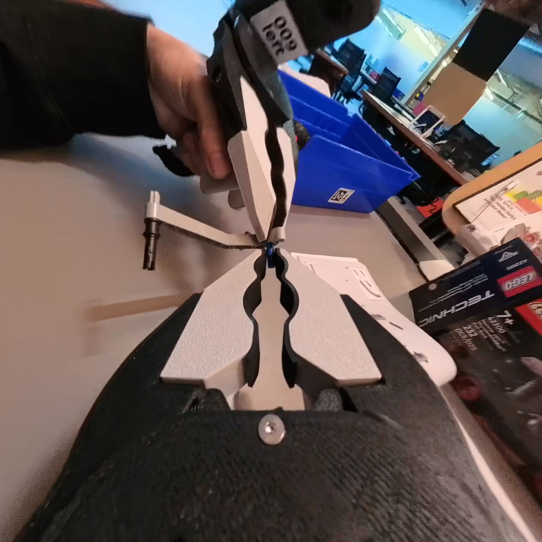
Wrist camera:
Calculate the distance from the black axle pin at <150, 249> to the long grey beam at <193, 224>.
29 mm

Calculate the distance from the small blue pin at <270, 255> to the surface at <139, 220>.
139 mm

Calculate the distance from the surface at <343, 126> to the surface at <523, 49>.
7340 mm

Calculate the distance from the surface at <421, 291> to the surface at <377, 107>.
1963 mm

Calculate the distance from the surface at <420, 367> to the surface at <264, 307>.
154 mm

